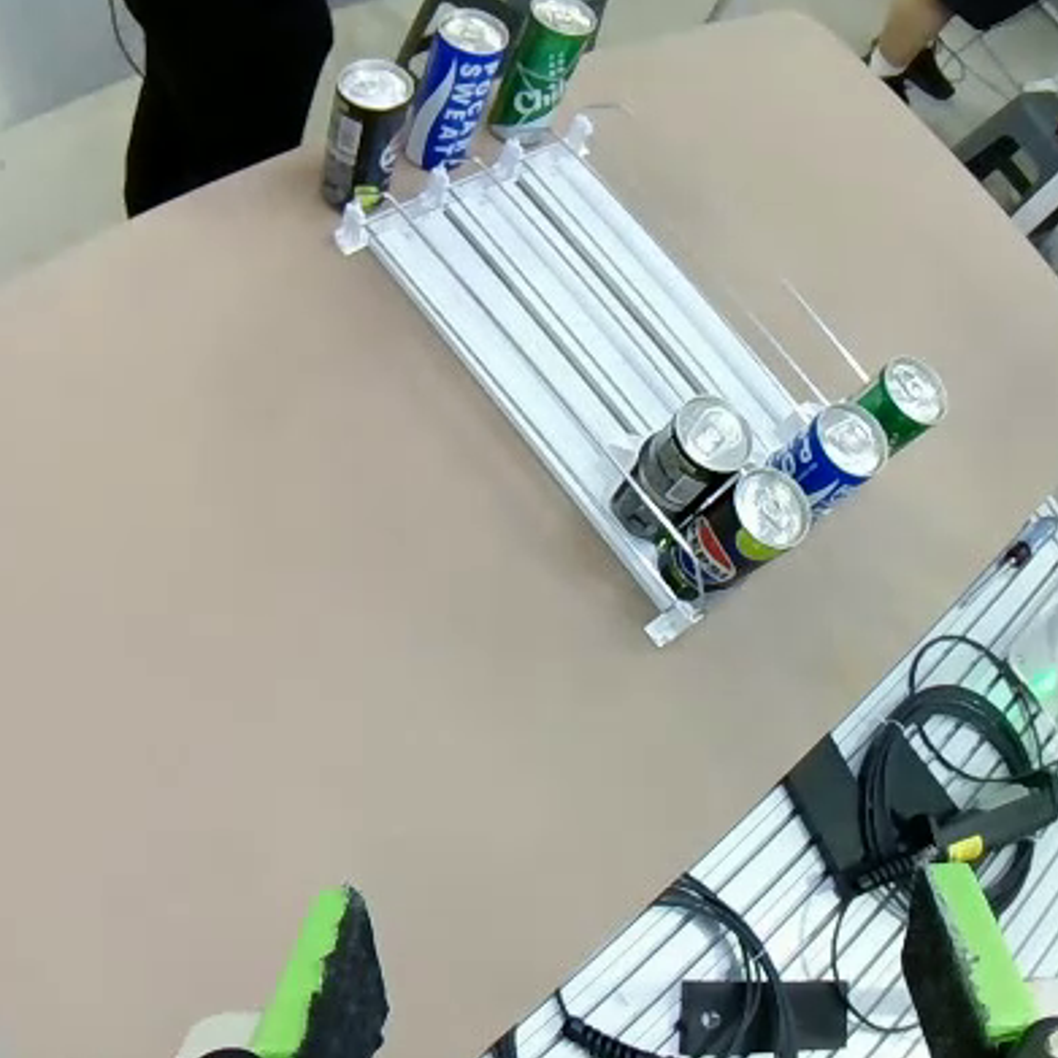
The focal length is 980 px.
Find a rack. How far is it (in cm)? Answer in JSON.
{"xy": [569, 315], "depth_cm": 70.8}
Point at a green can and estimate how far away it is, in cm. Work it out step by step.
Pixel: (907, 399)
Endpoints: (884, 369), (927, 428)
Size in pixels = √((927 - 884)² + (428 - 369)²) = 73 px
True size ≈ 4.8 cm
Depth = focal length · true size / size in pixels = 980 · 4.8 / 73 = 64.4 cm
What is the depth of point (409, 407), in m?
0.648
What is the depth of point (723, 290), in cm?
77.5
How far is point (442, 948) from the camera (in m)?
0.551
